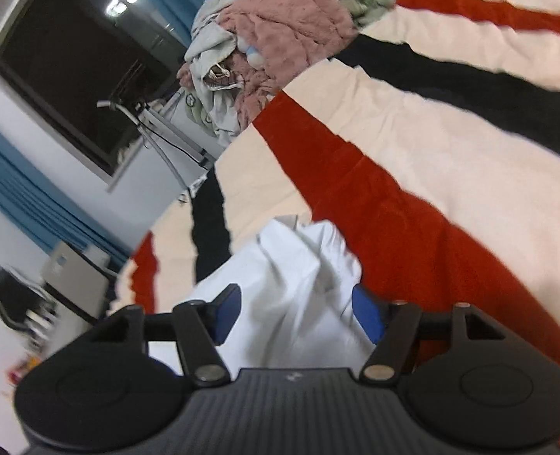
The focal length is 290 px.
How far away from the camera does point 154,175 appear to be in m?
1.669

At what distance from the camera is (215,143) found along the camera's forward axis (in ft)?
4.941

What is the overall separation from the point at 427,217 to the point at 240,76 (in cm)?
104.9

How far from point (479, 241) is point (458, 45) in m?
0.312

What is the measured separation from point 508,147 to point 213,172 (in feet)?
1.672

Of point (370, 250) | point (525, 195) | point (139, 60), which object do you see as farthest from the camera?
point (139, 60)

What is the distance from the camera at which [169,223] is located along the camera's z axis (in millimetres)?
580

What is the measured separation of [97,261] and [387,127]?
1.857m

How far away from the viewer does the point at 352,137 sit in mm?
336

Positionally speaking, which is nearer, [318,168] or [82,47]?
[318,168]

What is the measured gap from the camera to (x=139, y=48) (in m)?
1.364

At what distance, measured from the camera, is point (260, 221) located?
14.23 inches

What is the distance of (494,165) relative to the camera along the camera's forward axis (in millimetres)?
178

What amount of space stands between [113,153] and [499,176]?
199.5cm

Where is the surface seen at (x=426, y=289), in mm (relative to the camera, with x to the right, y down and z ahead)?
(94, 41, 166)

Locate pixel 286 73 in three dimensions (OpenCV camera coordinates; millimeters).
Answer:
(17, -531, 898)

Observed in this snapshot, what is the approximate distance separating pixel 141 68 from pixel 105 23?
427mm

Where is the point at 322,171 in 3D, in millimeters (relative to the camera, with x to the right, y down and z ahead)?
(50, -67, 335)

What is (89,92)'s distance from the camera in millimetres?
1404

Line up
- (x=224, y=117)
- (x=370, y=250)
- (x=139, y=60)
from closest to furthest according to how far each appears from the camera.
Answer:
(x=370, y=250) → (x=224, y=117) → (x=139, y=60)

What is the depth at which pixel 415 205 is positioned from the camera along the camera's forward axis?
0.715 feet

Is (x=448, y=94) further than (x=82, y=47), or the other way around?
(x=82, y=47)

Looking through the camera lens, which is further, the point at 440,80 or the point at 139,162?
the point at 139,162
